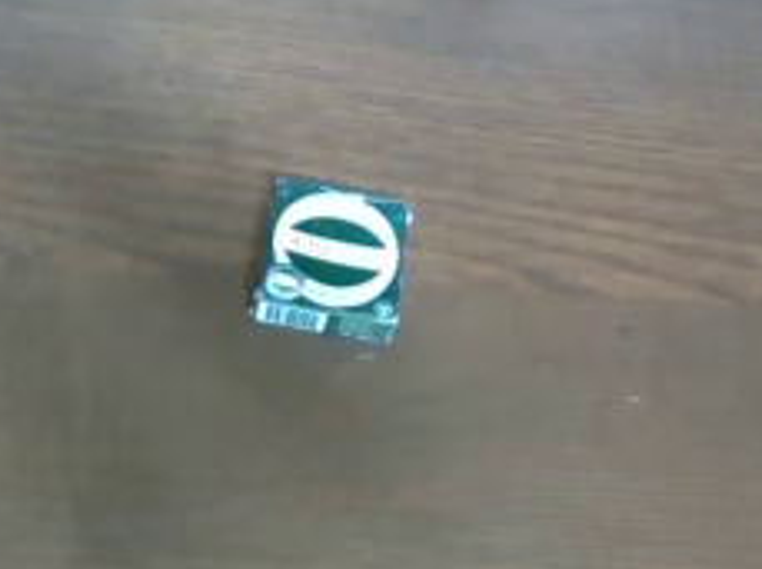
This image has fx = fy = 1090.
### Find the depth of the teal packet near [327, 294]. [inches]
About 18.7 in from the camera.

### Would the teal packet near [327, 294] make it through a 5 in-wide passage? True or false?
true

